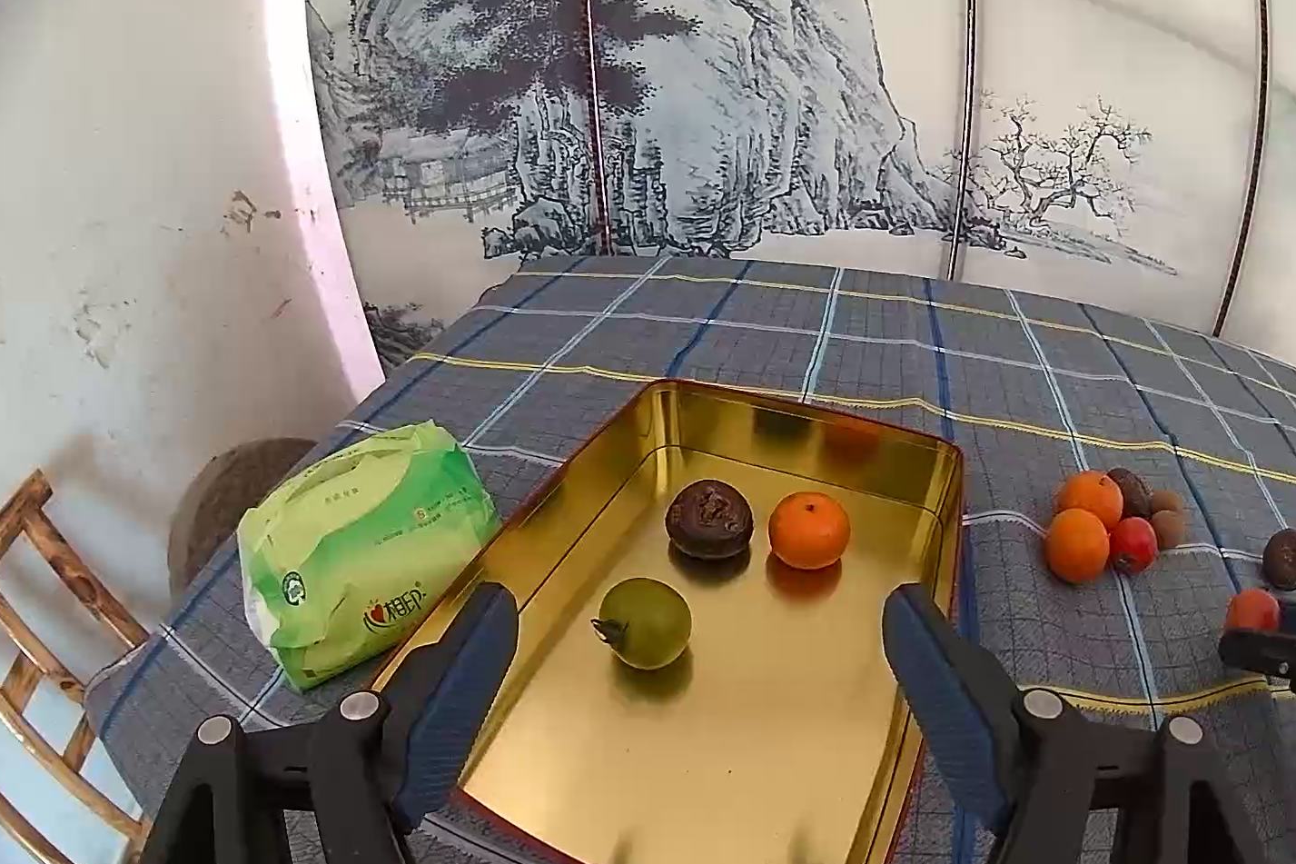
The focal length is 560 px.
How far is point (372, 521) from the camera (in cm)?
21.3
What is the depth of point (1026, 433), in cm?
34.7
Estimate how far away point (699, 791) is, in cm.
17.6
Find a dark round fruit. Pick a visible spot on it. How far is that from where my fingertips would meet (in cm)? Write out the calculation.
Where the fingertips would meet: pixel (698, 587), depth ≈ 13.1 cm
Dark round fruit: pixel (710, 519), depth ≈ 26.0 cm
Ahead = object depth - fingertip depth = 26.0 - 13.1 = 12.9 cm
Right of the fingertips ≈ 0.6 cm
Down from the fingertips ≈ 0.2 cm
Straight-line distance = √(ahead² + right² + down²) = √(12.9² + 0.6² + 0.2²) = 12.9 cm
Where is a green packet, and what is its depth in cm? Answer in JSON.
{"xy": [351, 551], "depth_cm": 20.2}
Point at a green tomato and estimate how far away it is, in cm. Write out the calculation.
Position in the image: (645, 620)
Edges: (611, 588), (679, 655)
Size in the image = √((679 - 611)² + (655 - 588)²) = 95 px
True size ≈ 3.8 cm
Depth = focal length · true size / size in the image = 560 · 3.8 / 95 = 22.4 cm
